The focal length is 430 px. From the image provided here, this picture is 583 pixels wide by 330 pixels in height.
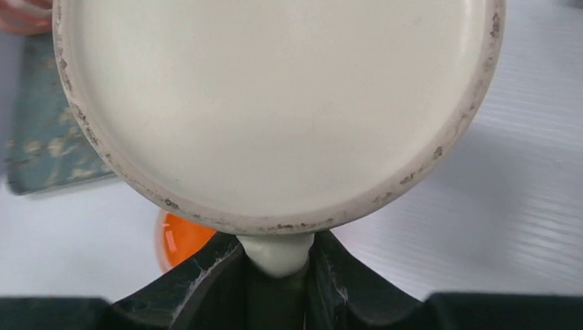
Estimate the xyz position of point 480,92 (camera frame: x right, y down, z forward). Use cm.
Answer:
(3.7, -1.4, 8.5)

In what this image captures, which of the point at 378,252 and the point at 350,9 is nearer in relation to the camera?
the point at 350,9

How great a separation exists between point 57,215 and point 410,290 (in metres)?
0.397

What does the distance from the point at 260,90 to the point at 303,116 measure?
11 millimetres

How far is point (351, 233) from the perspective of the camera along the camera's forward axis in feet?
1.009

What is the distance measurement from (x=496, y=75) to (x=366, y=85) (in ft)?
0.768

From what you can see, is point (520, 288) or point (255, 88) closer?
point (255, 88)

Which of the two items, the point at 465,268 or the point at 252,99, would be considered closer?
the point at 252,99

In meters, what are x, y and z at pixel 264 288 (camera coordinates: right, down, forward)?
(-0.007, 0.031, 0.107)

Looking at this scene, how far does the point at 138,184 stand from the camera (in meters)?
0.091

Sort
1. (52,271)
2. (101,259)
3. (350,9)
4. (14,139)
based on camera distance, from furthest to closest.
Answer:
1. (14,139)
2. (52,271)
3. (101,259)
4. (350,9)

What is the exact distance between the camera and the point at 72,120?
1.613 feet

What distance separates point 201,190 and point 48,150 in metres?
0.496

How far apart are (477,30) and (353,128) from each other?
0.031m

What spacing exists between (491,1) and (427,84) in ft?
0.067

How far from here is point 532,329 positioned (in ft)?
0.106

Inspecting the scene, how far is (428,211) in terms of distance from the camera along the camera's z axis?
0.936 feet

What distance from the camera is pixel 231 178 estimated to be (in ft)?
0.295

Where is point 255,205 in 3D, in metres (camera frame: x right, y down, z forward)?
(-0.008, 0.009, 0.089)

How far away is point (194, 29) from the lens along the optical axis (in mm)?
92

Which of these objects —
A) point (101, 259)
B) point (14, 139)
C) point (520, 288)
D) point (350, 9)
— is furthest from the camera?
point (14, 139)

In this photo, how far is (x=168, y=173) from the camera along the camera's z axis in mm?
91

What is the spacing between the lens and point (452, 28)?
0.087 metres
